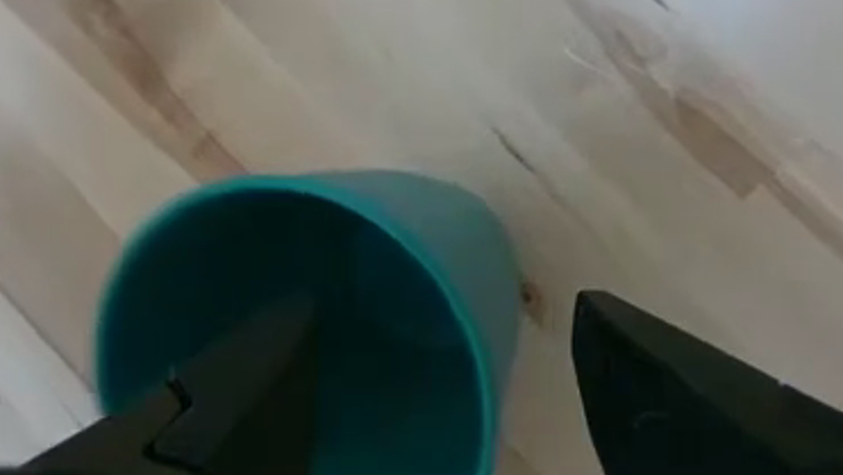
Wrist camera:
1. Figure out the distance from the fingertips to the green cup. [centimetres] A rough figure will do.
11
